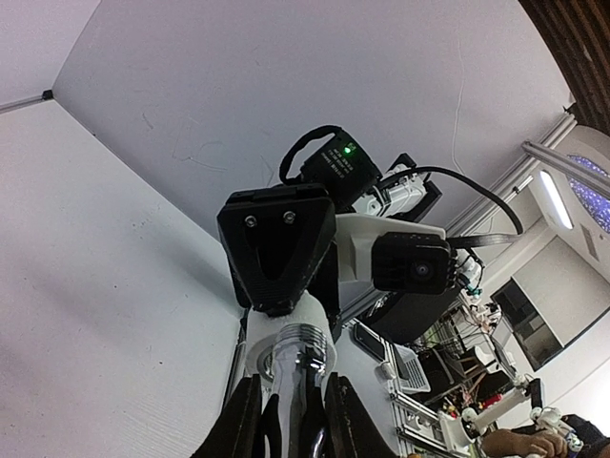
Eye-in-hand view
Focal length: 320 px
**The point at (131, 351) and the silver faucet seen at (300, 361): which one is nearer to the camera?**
The silver faucet seen at (300, 361) is the nearer one.

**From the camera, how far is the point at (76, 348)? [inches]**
It's 13.9 in away.

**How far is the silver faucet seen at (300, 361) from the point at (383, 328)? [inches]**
60.8 in or so.

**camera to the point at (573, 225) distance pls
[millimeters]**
The point at (573, 225) sits about 3704 mm away.

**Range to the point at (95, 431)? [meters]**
Approximately 0.293 m.

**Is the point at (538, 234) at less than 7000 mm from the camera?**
Yes.

